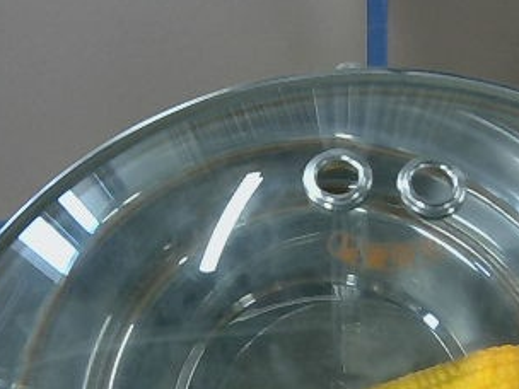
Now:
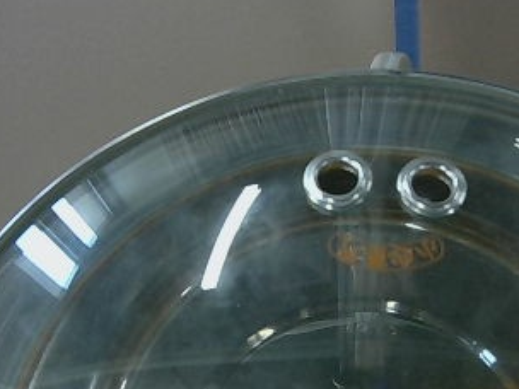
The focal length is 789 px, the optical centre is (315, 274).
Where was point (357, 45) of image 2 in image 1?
[334, 47]
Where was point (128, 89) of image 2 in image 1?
[133, 87]
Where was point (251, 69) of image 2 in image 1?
[241, 68]
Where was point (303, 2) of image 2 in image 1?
[287, 10]
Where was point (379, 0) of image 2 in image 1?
[354, 8]
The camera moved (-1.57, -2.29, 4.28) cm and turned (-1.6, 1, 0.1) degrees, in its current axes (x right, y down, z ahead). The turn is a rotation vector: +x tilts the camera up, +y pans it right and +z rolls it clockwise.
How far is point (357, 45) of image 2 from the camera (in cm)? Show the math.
Same point in image 1: (334, 47)
Lens distortion: small
Corrected for the turn = (334, 47) rotated by (1.6, -1, -0.1) degrees = (320, 23)
Disparity in x = 320 - 357 = -37 px
Pixels from centre = 320 - 315 = 5 px
Depth = (focal length * move right - pixels from centre * move ahead) / disparity = (789 * (-1.57) - 5 * 4.28) / (-37) = (-1238.73 - 21.4) / (-37) = -1260.13 / (-37) = 34.1 cm
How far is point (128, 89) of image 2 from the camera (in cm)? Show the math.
Same point in image 1: (133, 87)
Lens distortion: small
Corrected for the turn = (133, 87) rotated by (1.6, -1, -0.1) degrees = (117, 63)
Disparity in y = 63 - 89 = -26 px
Pixels from centre = 63 - 274 = -211 px
Depth = (focal length * move down - pixels from centre * move ahead) / disparity = (789 * (-2.29) - (-211) * 4.28) / (-26) = (-1806.81 - (-903.08)) / (-26) = -903.73 / (-26) = 34.8 cm
